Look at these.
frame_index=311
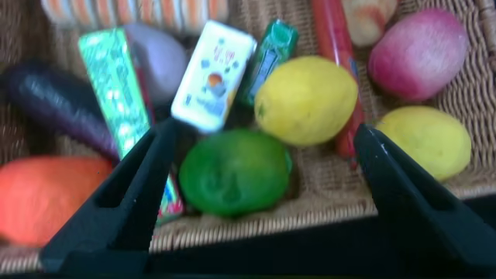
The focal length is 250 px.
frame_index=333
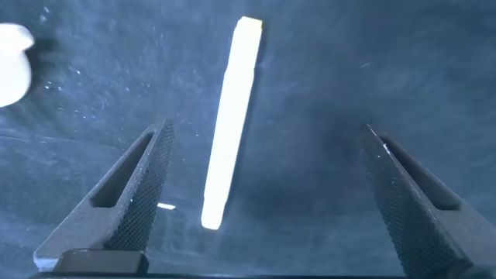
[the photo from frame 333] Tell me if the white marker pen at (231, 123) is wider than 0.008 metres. Yes.
